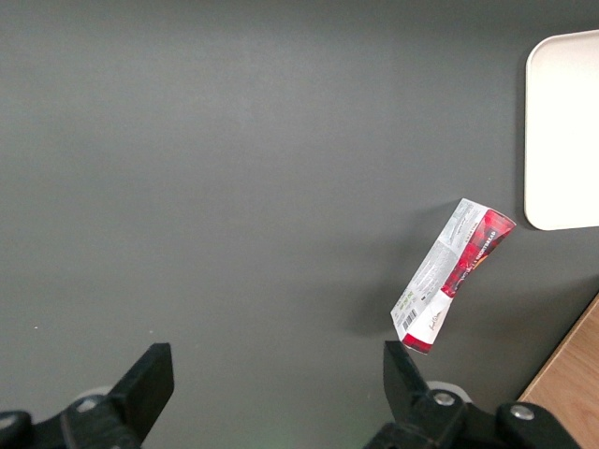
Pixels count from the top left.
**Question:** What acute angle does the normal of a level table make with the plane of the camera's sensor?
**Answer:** 78 deg

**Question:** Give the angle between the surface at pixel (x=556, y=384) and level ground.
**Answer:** 88 deg

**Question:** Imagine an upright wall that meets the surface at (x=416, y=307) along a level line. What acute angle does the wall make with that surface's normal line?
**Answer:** 89 deg

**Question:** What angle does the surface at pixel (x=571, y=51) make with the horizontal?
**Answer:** 1 deg

